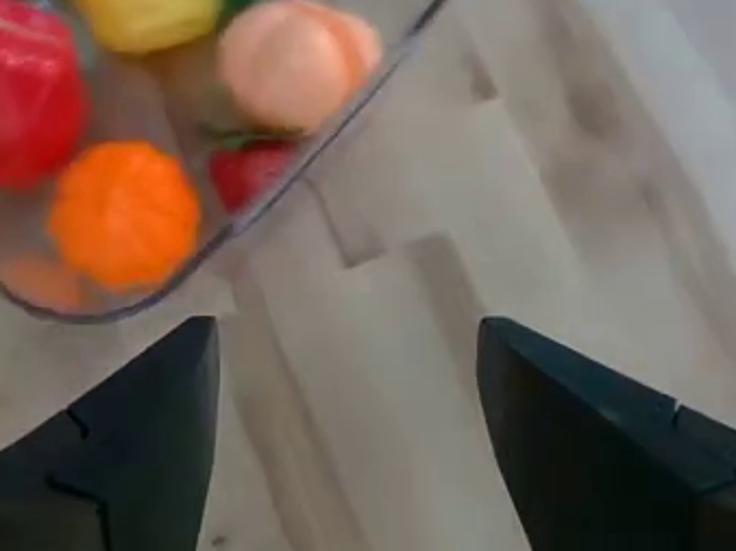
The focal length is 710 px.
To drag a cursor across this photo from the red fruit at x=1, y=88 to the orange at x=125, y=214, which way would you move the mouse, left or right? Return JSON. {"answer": "right"}
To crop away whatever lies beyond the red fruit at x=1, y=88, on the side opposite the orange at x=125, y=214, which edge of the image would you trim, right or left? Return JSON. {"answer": "left"}
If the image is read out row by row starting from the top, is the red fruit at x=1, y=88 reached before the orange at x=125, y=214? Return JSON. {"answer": "yes"}
